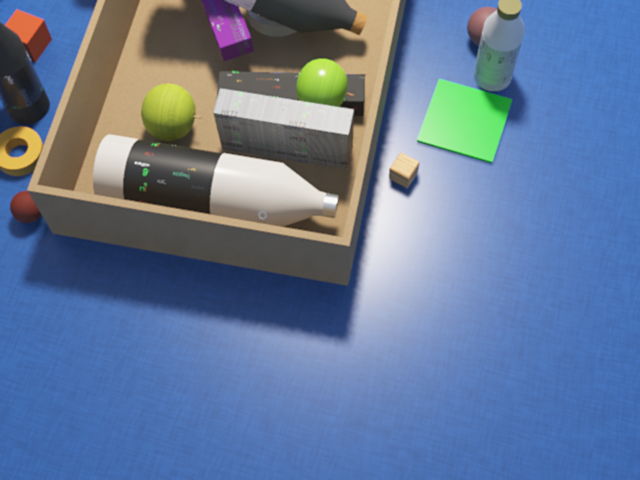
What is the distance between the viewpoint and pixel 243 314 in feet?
4.105

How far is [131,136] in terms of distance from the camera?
1366 millimetres

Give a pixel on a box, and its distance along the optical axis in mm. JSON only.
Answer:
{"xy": [284, 128], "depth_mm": 1268}

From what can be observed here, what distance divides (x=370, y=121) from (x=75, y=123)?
39.1 cm

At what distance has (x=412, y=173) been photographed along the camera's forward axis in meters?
1.306

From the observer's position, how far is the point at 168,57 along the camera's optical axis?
1.423 metres

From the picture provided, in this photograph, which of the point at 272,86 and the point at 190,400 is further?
the point at 272,86

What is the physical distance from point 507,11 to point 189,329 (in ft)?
1.889

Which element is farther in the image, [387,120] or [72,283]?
[387,120]

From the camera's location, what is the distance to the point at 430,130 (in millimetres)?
1360

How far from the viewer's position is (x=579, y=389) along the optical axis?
120.2 cm

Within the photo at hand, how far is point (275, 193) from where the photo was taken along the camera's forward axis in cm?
122.9

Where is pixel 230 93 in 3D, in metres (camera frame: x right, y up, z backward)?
(-0.117, 0.191, -1.278)

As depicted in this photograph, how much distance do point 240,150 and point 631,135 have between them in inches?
21.31

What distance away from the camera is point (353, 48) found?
1.425 metres

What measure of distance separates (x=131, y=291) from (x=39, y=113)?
0.304 meters

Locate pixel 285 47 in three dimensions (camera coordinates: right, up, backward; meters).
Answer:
(-0.050, 0.280, -1.428)

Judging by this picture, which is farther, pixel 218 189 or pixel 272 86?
pixel 272 86
